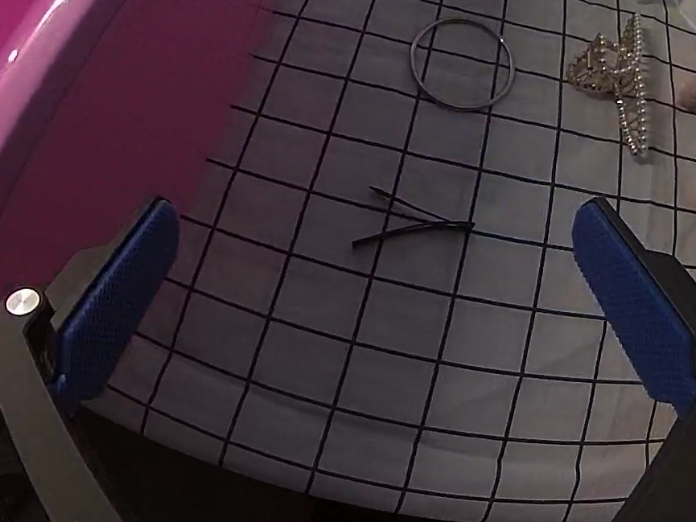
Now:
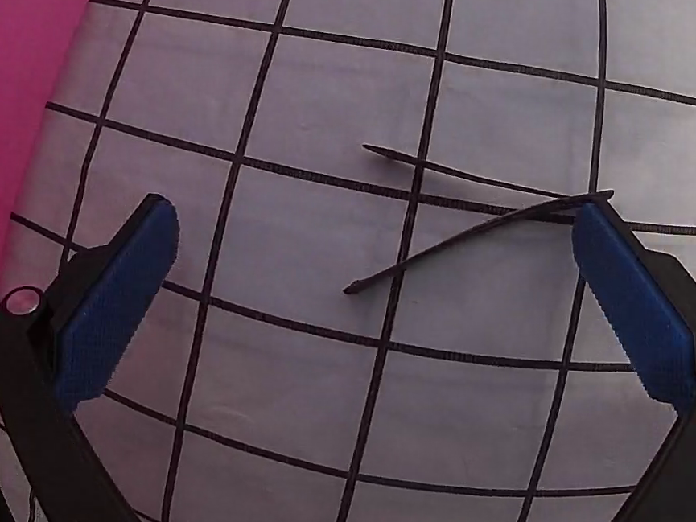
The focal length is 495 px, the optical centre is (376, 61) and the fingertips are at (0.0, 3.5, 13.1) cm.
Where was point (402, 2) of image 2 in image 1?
[389, 125]
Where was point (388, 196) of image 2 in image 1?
[376, 211]
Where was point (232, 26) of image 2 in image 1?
[306, 129]
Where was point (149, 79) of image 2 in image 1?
[264, 150]
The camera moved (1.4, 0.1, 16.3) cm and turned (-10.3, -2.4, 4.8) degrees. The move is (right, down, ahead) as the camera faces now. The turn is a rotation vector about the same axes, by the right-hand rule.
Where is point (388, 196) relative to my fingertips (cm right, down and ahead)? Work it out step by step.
Same point in image 1: (376, 211)
Lens distortion: too large to triangulate
Estimated depth ≈ 12.2 cm
Right of the camera = (x − centre x) × depth ÷ focal length = (388 − 376) × 12.2 ÷ 495 = 0.3 cm
Down from the camera = (y − centre y) × depth ÷ focal length = (196 − 61) × 12.2 ÷ 495 = 3.3 cm
Offset = (right, down, depth) − fingertips = (0.3, 3.3, 12.2) − (0.0, 3.5, 13.1) = (0.3, -0.2, -0.9) cm
Between the fingers? yes
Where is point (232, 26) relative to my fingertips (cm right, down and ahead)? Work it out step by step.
Same point in image 1: (306, 129)
Lens distortion: small
Without the rotation = (306, 129) rotated by (10.3, 2.4, -4.8) degrees = (330, 44)
Disparity in x = 330 − 232 = 98 px
Pixels from centre = 330 − 376 = -46 px
Depth = (focal length × move right − pixels from centre × move ahead) ÷ disparity = (495 × 1.4 − (-46) × 16.3) ÷ 98 = (693 − (-749.8)) ÷ 98 = 1442.8 ÷ 98 = 14.7 cm
Right of the camera = (x − centre x) × depth ÷ focal length = (232 − 376) × 14.7 ÷ 495 = -4.3 cm
Down from the camera = (y − centre y) × depth ÷ focal length = (26 − 61) × 14.7 ÷ 495 = -1.0 cm
Offset = (right, down, depth) − fingertips = (-4.3, -1.0, 14.7) − (0.0, 3.5, 13.1) = (-4.3, -4.5, 1.6) cm
Between the fingers? no
